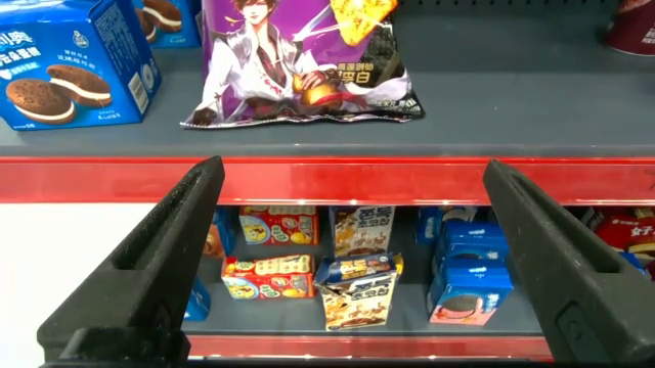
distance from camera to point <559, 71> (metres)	0.354
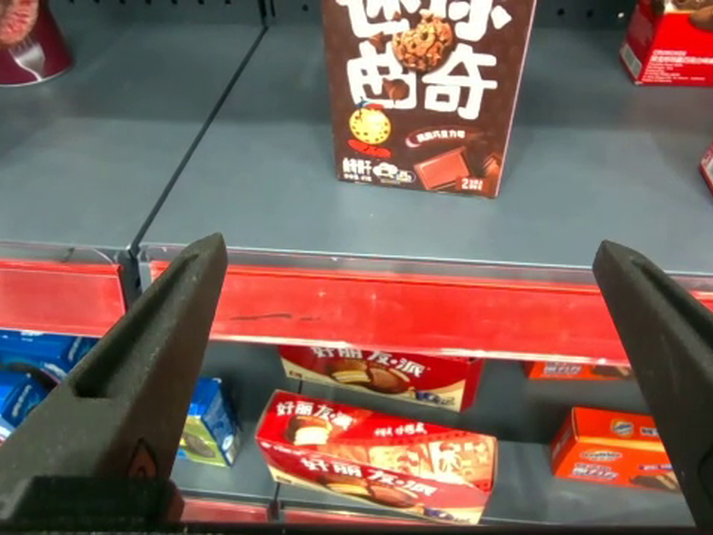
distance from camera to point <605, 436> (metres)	0.474
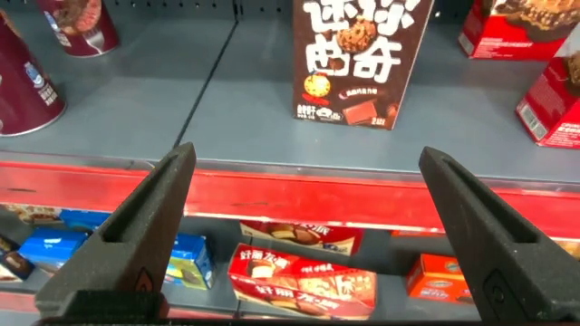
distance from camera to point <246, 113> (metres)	0.284
